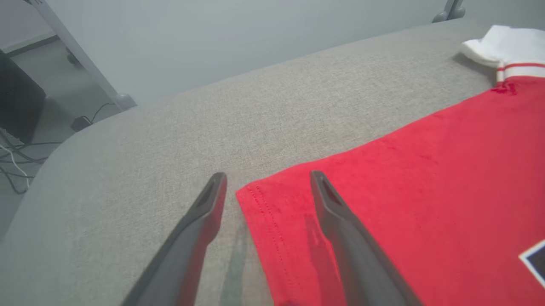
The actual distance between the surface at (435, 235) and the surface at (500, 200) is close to 5.3 centimetres.
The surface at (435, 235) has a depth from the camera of 12.4 centimetres.
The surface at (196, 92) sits 28.6 centimetres from the camera.
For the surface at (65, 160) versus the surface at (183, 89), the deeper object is the surface at (183, 89).
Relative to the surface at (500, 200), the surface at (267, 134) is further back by 7.7 centimetres.
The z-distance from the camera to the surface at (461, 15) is 59.7 centimetres.
